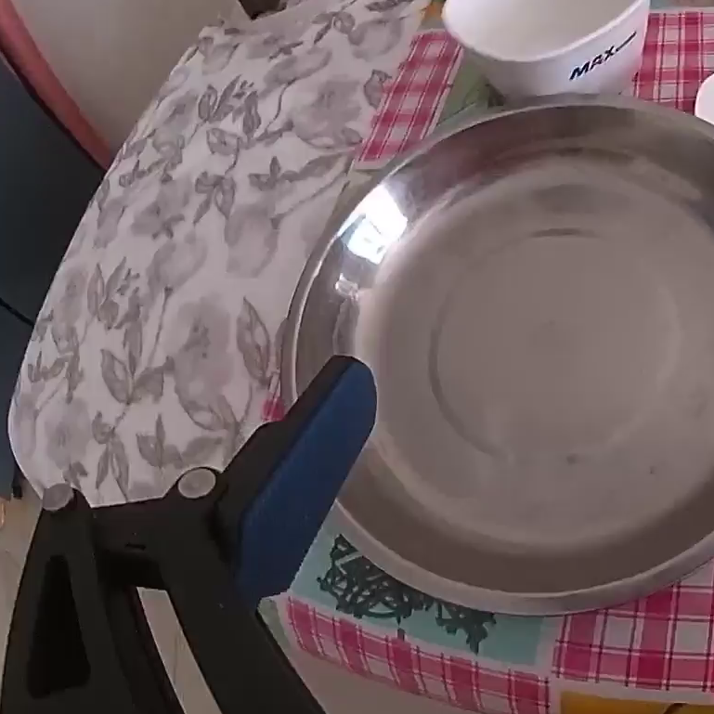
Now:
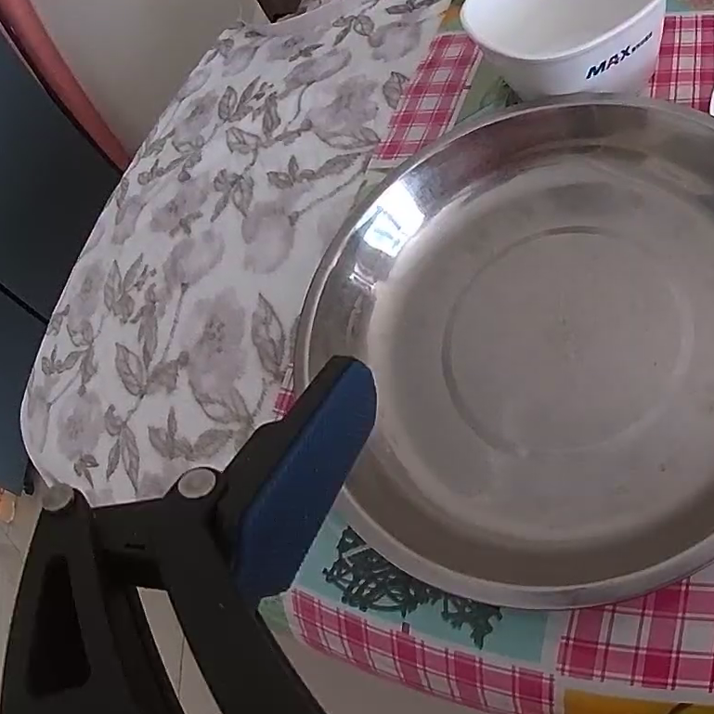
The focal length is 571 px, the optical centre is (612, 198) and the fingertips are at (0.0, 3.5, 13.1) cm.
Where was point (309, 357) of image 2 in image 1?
[296, 363]
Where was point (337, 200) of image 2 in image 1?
[319, 202]
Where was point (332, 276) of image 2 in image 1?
[317, 281]
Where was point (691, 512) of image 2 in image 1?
[681, 515]
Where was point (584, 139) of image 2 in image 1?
[569, 141]
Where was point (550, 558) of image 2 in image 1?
[541, 562]
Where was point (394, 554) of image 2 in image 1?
[384, 561]
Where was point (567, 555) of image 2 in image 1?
[559, 559]
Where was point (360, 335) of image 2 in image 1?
[346, 341]
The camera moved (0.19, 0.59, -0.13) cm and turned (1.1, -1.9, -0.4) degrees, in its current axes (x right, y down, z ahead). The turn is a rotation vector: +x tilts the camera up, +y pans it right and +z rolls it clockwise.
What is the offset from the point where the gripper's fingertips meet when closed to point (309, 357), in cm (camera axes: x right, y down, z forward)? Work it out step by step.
Match in image 1: (296, 363)
Lens distortion: too large to triangulate
Depth by eye: about 21.9 cm
Right of the camera: about -13.3 cm
Down from the camera: about 7.0 cm
Offset = (right, down, depth) - fingertips = (-13.3, 7.0, 21.9) - (0.0, 3.5, 13.1) = (-13.3, 3.5, 8.8) cm
Is that point where the fingertips would close? no
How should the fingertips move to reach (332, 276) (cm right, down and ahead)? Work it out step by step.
Match in image 1: (317, 281)
Lens distortion: too large to triangulate
Depth by eye: about 24.7 cm
Right of the camera: about -13.3 cm
Down from the camera: about 3.7 cm
Offset = (right, down, depth) - fingertips = (-13.3, 3.7, 24.7) - (0.0, 3.5, 13.1) = (-13.3, 0.2, 11.6) cm
Is that point where the fingertips would close? no
